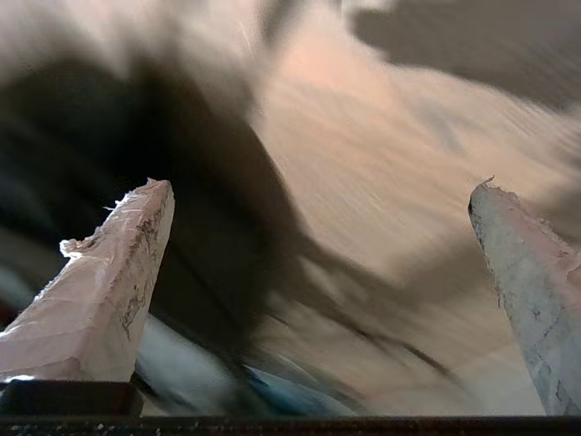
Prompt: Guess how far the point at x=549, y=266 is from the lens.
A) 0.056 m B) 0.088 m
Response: B

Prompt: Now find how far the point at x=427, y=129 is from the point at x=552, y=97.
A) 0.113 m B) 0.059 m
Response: A

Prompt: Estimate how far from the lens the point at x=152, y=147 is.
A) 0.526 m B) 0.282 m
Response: A

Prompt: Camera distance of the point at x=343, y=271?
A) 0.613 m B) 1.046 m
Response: A

